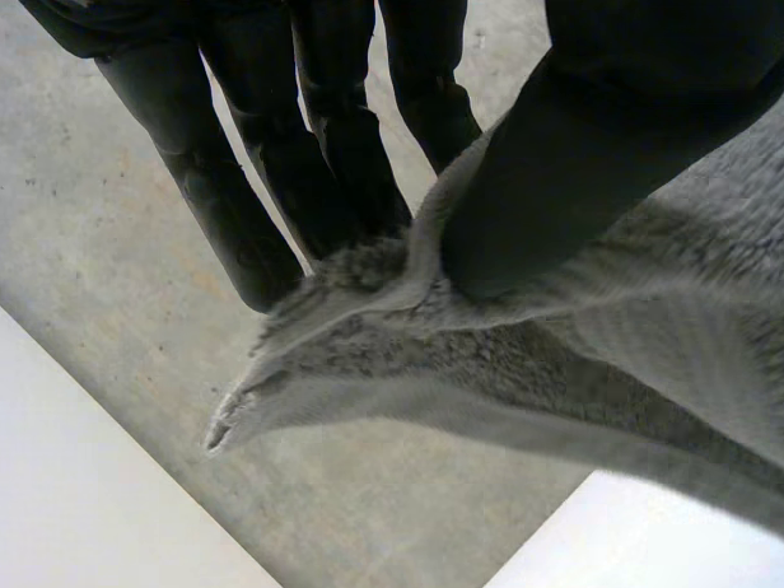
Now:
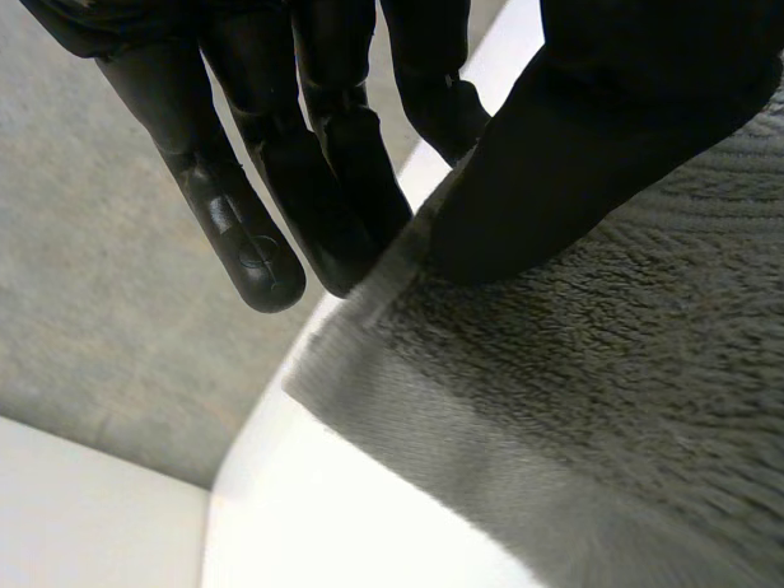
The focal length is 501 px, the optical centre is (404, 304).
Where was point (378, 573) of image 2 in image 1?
out of view
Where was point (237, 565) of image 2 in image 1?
out of view
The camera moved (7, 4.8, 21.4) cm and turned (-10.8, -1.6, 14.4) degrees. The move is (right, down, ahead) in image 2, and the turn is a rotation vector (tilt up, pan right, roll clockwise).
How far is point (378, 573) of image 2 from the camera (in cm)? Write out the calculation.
Same point in image 1: out of view, so can't triangulate
Depth ≈ 23.3 cm
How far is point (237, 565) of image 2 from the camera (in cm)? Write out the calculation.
Same point in image 1: out of view, so can't triangulate
Depth ≈ 39.7 cm
